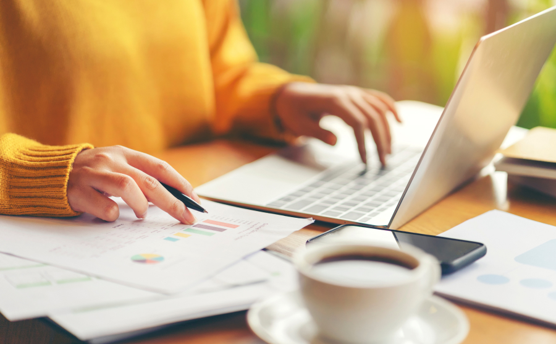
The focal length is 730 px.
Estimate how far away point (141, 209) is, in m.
0.667
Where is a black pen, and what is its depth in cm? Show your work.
Position in the image: (185, 199)
Endpoints: (160, 183), (207, 213)
Size in the image = √((207 - 160)² + (213 - 183)²) = 56 px
Real size ≈ 5.2 cm
Depth = focal length × real size / size in the image = 730 × 5.2 / 56 = 67.8 cm
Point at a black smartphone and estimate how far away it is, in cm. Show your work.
Position in the image: (424, 242)
Endpoints: (307, 240), (484, 255)
Size in the image = √((484 - 307)² + (255 - 240)²) = 178 px
Real size ≈ 14.8 cm
Depth = focal length × real size / size in the image = 730 × 14.8 / 178 = 60.7 cm
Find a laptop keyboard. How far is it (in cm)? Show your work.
Position in the image: (354, 189)
Endpoints: (267, 205), (412, 172)
Size in the image = √((412 - 267)² + (205 - 172)²) = 149 px
Real size ≈ 15.9 cm
Depth = focal length × real size / size in the image = 730 × 15.9 / 149 = 77.9 cm
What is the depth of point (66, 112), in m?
0.908
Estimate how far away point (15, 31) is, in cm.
84.1
